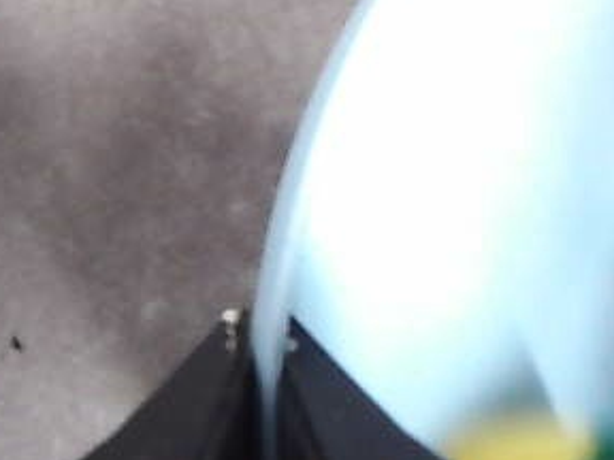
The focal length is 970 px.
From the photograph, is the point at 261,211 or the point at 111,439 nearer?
the point at 111,439

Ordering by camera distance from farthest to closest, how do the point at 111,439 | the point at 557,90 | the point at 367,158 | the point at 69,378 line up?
the point at 69,378 > the point at 557,90 > the point at 367,158 > the point at 111,439

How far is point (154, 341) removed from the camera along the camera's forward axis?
25.6cm

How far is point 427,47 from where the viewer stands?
0.153 meters

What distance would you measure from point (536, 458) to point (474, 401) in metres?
0.018

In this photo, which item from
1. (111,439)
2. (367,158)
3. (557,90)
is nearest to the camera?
(111,439)

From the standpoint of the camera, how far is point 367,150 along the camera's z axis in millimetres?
148

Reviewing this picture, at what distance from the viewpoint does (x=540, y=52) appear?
0.557 ft

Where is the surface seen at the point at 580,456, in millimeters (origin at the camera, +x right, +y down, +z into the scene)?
(49, 40, 181)

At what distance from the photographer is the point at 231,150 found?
27.7 cm

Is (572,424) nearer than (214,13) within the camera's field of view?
Yes

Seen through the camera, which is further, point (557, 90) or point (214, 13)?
point (214, 13)

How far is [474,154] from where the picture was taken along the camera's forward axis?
0.537ft

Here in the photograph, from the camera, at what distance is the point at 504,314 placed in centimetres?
17.1

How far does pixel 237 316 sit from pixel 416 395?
0.039m

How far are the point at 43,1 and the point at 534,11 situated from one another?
0.159 meters

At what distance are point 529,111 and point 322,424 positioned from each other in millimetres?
90

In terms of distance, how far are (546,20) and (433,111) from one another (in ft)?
0.100

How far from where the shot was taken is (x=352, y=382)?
4.35 inches

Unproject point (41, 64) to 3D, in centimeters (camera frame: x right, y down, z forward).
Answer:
(-7.5, -4.7, 26.7)

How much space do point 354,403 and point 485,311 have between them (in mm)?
69

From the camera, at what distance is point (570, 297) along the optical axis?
7.14 inches

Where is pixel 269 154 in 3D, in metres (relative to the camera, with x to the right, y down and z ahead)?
(-0.011, -0.022, 0.281)
